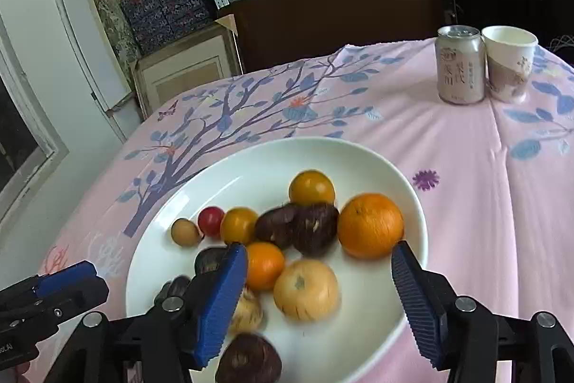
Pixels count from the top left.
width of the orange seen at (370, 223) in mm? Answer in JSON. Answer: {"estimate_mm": 45}
